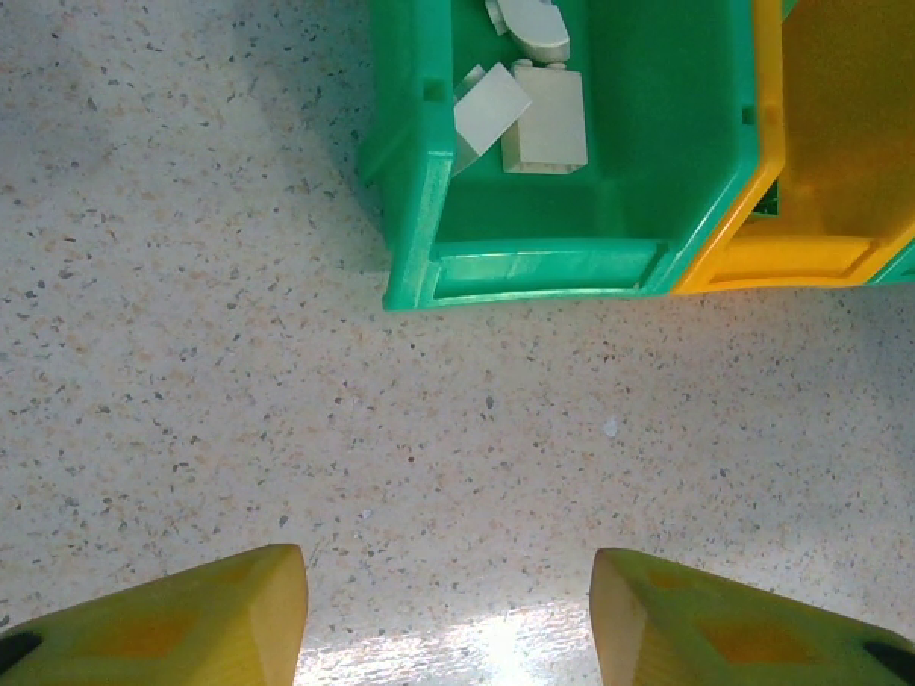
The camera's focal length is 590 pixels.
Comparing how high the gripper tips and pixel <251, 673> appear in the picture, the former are higher.
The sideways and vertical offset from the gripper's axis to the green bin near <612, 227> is 71 mm to the right and 9 mm up.
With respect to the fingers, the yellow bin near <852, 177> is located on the right.
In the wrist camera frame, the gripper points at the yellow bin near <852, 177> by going up.
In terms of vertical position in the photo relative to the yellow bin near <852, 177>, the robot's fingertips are further down.
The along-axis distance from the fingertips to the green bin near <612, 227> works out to 188 mm.
